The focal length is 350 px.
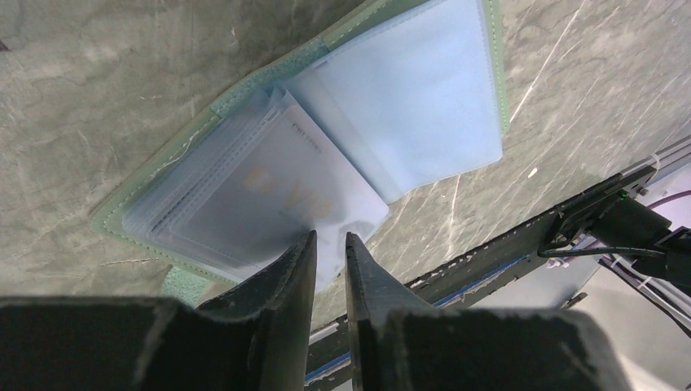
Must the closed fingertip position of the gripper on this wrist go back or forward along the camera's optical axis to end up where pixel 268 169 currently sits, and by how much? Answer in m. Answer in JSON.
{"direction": "back", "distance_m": 0.028}

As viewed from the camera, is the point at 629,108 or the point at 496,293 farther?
the point at 496,293

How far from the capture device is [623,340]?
94.4 centimetres

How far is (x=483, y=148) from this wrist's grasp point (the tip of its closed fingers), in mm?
82

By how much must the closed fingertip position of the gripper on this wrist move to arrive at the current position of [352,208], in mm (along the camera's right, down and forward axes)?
(10, -12, 10)

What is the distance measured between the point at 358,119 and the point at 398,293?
0.073 m

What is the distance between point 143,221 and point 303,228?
0.059 m

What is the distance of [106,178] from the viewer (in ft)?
0.375

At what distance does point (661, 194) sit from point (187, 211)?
0.789 m

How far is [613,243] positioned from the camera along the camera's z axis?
1.360ft

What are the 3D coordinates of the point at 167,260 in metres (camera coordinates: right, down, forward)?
(-0.073, 0.026, 0.145)

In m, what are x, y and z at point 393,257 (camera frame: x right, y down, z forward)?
(0.035, 0.042, 0.250)

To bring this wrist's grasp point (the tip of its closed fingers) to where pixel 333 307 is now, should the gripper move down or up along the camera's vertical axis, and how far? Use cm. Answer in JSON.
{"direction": "down", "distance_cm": 6.1}

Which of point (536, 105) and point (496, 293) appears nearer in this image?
point (536, 105)

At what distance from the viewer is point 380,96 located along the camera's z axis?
12.7 centimetres

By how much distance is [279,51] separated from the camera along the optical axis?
0.388ft

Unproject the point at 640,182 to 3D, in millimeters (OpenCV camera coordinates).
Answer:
(383, -20, 450)

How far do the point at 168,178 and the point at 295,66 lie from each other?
0.185 feet

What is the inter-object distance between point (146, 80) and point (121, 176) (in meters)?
0.035

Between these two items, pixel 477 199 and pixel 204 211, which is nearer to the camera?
pixel 204 211

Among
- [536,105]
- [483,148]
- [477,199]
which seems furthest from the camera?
[477,199]

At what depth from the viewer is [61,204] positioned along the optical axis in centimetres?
11.2

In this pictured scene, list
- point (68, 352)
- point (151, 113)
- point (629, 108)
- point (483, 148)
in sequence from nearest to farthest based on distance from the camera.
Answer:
1. point (68, 352)
2. point (151, 113)
3. point (483, 148)
4. point (629, 108)

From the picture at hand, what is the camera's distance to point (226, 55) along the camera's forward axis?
11.0 centimetres

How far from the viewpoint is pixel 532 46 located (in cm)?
18.6

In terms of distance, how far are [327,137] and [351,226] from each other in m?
0.049

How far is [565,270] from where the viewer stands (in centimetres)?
61.6
